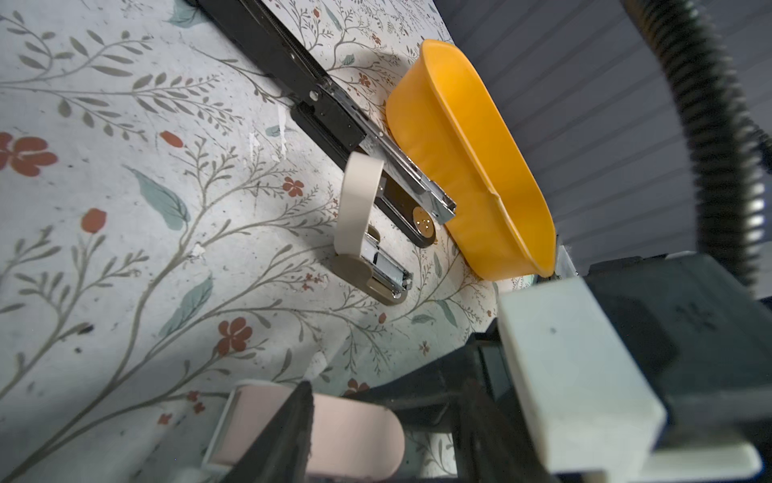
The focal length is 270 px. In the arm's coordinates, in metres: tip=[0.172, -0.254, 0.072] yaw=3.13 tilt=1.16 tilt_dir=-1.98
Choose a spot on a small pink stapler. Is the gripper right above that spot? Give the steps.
Small pink stapler: pixel (355, 431)
Going straight down, the gripper lands at: (384, 398)
Offset right in the picture ≈ 0.003 m
Offset up in the picture ≈ -0.009 m
Picture right, in the arm's axes = (cos(yaw), sin(yaw)) = (cos(3.13), sin(3.13)) = (-1.000, 0.012)
Picture up, in the arm's axes = (-sin(yaw), cos(yaw)) = (-0.012, -1.000)
Move = offset right × picture right + offset up × picture up = 0.003 × (-1.000, 0.012) + (-0.009) × (-0.012, -1.000) = (-0.003, 0.009) m
Target = tip + move = (0.172, -0.254) + (-0.003, 0.009) = (0.169, -0.245) m
Length of the move = √((-0.003)² + 0.009²) = 0.009 m
Lined up (within 0.02 m)? 0.009 < 0.02, so yes
